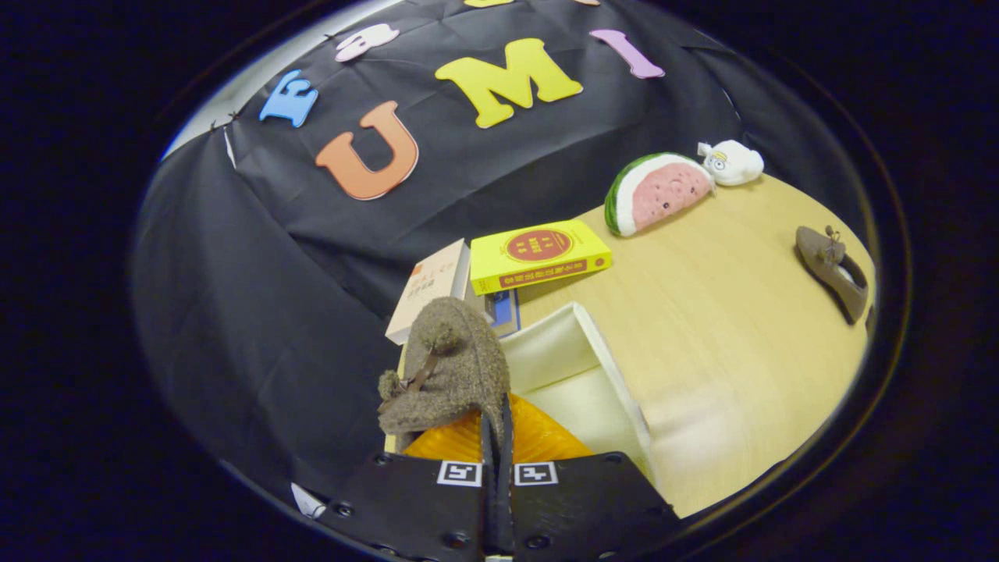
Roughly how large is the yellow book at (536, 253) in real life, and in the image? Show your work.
True size ~ 26.4 cm
Opposite edges: (470, 268), (602, 240)
Size in the image = sqrt((602 - 470)**2 + (268 - 240)**2) = 135 px
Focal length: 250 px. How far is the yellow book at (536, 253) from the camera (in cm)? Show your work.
Distance from the camera = focal length * true size / size in the image = 250 * 26.4 / 135 = 48.9 cm
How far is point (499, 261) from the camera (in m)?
0.47
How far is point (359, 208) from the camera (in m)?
0.69
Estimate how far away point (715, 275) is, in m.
0.31
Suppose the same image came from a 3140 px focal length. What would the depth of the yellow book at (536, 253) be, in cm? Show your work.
Distance from the camera = focal length * true size / size in the image = 3140 * 26.4 / 135 = 614.0 cm
